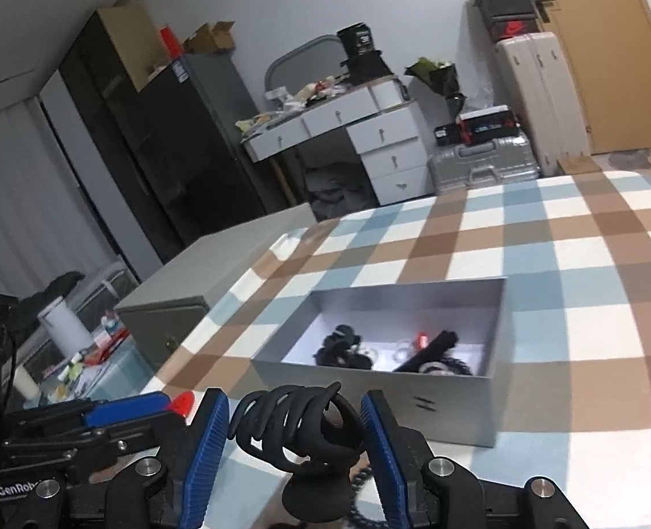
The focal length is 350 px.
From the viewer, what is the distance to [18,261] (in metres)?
2.238

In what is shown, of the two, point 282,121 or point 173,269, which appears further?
point 282,121

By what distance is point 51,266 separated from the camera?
2.510m

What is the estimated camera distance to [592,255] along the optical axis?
0.289 metres

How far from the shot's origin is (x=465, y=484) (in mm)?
63

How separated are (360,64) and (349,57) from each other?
0.241 ft

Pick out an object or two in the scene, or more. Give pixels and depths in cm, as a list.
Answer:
- box (496, 361): 17.1 cm

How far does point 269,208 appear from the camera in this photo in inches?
84.86

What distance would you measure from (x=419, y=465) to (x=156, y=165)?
2685 mm

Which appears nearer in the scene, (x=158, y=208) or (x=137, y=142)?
(x=137, y=142)

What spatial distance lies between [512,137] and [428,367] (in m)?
1.341

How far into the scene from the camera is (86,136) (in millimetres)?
2382

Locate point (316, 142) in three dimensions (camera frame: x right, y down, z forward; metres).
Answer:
(-0.051, -0.801, 2.222)

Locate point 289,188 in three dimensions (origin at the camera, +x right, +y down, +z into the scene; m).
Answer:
(-0.215, -0.474, 2.151)

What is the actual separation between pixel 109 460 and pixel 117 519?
11.0 cm

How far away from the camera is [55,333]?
0.962m

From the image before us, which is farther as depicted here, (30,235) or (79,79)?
(30,235)

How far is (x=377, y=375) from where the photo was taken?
7.71 inches
